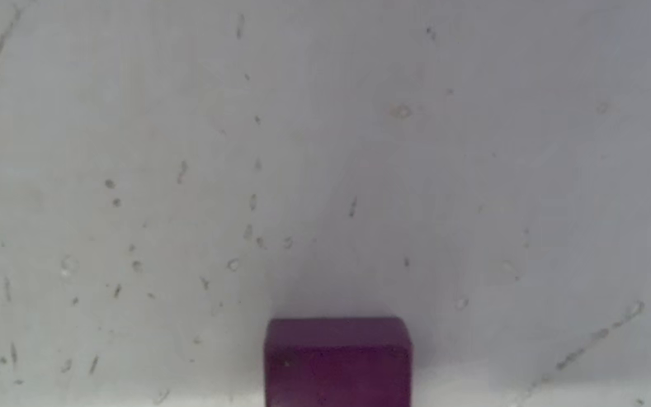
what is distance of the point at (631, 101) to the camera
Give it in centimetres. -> 11.3
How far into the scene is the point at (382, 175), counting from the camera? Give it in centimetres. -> 11.4
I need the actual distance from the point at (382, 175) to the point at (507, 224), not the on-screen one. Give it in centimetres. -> 2.8
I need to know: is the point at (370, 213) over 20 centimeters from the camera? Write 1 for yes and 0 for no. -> 0
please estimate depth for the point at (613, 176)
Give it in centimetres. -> 11.5
